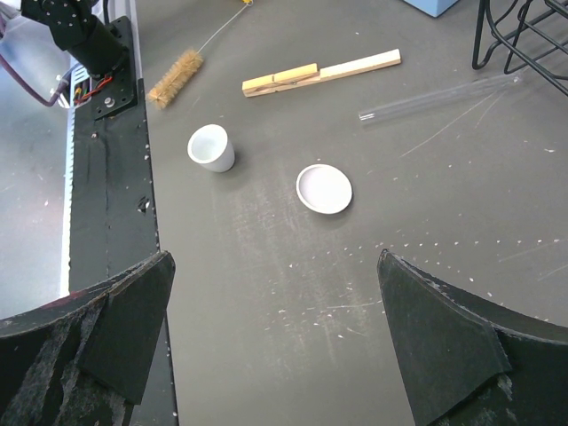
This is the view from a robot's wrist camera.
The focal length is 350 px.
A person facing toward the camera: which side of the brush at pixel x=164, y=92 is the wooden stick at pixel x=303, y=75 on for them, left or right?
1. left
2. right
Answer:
1
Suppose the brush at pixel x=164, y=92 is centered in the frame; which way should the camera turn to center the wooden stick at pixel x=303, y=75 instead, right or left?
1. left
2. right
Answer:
2
